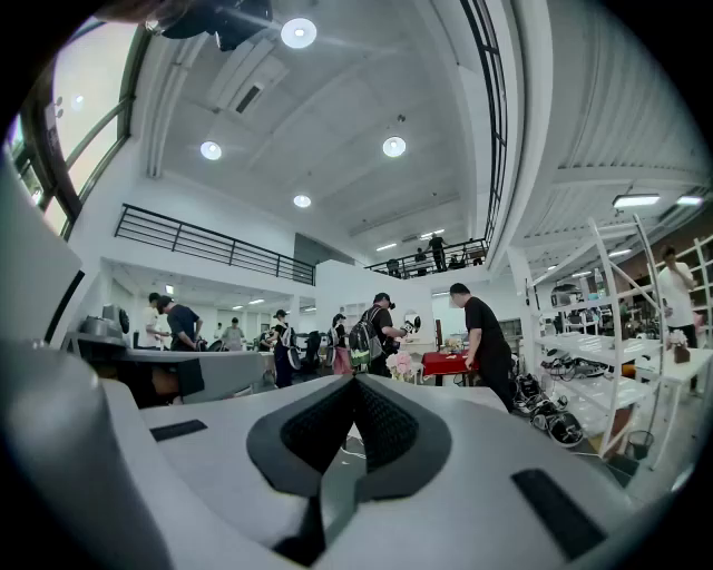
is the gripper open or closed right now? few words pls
Tips together, so closed
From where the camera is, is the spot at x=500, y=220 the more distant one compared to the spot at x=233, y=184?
No.
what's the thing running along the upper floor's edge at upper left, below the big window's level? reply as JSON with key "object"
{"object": "black metal railing"}
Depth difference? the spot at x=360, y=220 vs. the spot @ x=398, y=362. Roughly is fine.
Around 6.3 m.
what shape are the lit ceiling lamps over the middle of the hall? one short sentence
They look round.
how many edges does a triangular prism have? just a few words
Nine edges
